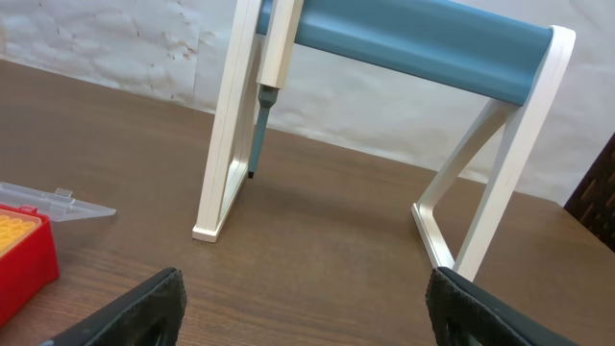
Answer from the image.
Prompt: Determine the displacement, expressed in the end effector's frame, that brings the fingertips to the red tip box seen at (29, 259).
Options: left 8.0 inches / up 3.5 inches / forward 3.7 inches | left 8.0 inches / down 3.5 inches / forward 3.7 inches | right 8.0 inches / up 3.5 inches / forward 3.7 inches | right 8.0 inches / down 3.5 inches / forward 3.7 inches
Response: left 8.0 inches / down 3.5 inches / forward 3.7 inches

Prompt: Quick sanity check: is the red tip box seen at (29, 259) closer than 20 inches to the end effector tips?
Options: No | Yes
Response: Yes

